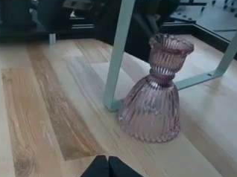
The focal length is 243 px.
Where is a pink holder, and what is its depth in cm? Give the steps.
Location: (155, 90)
Opposite edges: (144, 141), (170, 36)
Size in pixels = √((170 − 144)² + (141 − 36)²) = 108 px
Actual size ≈ 10.1 cm
Depth = focal length × actual size / size in pixels = 243 × 10.1 / 108 = 22.7 cm
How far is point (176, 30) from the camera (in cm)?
51.1
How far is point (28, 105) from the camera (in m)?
0.273
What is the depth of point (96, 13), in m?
0.248
